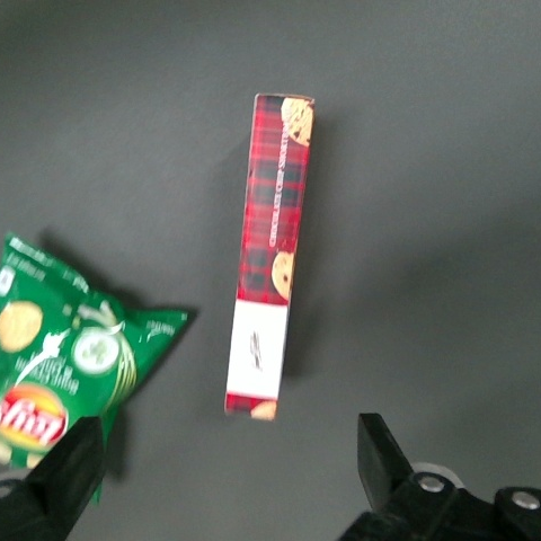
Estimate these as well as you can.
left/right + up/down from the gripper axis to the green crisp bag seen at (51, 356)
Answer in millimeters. 156 mm to the left / 44 mm down
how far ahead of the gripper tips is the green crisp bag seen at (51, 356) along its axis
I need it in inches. about 7.3 in
